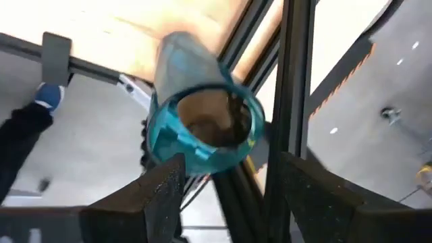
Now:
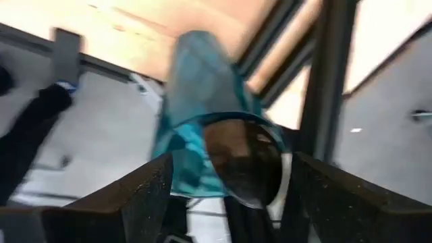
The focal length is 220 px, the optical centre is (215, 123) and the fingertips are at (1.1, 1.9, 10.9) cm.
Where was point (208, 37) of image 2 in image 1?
[190, 36]
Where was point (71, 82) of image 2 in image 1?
[62, 85]
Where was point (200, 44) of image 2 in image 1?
[184, 41]
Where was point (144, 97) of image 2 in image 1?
[133, 96]
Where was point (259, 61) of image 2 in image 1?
[238, 57]
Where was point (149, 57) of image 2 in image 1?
[136, 57]
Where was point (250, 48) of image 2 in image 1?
[228, 46]
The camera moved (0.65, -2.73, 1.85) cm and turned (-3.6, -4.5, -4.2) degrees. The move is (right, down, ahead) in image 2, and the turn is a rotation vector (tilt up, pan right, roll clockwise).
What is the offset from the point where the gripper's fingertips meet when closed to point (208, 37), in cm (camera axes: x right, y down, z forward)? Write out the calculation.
Match in image 1: (190, 36)
Lens distortion: small
With the camera's turn undone = (190, 36) rotated by (3.6, 4.5, 4.2) degrees = (214, 19)
Shift in y = 19 - 37 = -18 px
Pixels from centre = 19 - 123 = -104 px
Depth = (focal length * move down - pixels from centre * move ahead) / shift = (220 * (-2.73) - (-104) * 1.85) / (-18) = (-600.6 - (-192.4)) / (-18) = -408.2 / (-18) = 22.7 cm
Right of the camera = (x - centre x) * depth / focal length = (208 - 215) * 22.7 / 220 = -0.7 cm
Down from the camera = (y - centre y) * depth / focal length = (37 - 123) * 22.7 / 220 = -8.9 cm
From the fingertips = (right, down, depth) - fingertips = (-0.7, -8.9, 22.7) - (1.1, 1.9, 10.9) = (-1.8, -10.8, 11.8) cm
Between the fingers? no
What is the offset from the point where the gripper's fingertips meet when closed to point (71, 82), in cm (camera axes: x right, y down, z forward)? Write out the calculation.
Match in image 1: (62, 85)
Lens distortion: small
With the camera's turn undone = (62, 85) rotated by (3.6, 4.5, 4.2) degrees = (88, 63)
Shift in y = 63 - 82 = -19 px
Pixels from centre = 63 - 123 = -60 px
Depth = (focal length * move down - pixels from centre * move ahead) / shift = (220 * (-2.73) - (-60) * 1.85) / (-19) = (-600.6 - (-111)) / (-19) = -489.6 / (-19) = 25.8 cm
Right of the camera = (x - centre x) * depth / focal length = (71 - 215) * 25.8 / 220 = -16.9 cm
Down from the camera = (y - centre y) * depth / focal length = (82 - 123) * 25.8 / 220 = -4.8 cm
From the fingertips = (right, down, depth) - fingertips = (-16.9, -4.8, 25.8) - (1.1, 1.9, 10.9) = (-18.0, -6.7, 14.9) cm
Between the fingers? no
